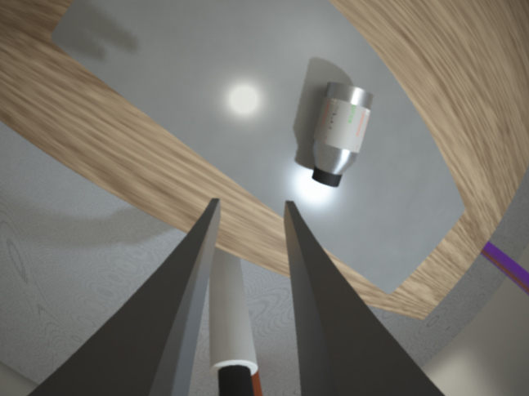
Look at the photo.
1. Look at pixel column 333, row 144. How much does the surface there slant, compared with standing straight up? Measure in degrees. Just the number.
56
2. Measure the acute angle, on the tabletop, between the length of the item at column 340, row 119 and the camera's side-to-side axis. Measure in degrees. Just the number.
76
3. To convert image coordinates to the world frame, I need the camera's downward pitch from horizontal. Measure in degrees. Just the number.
63
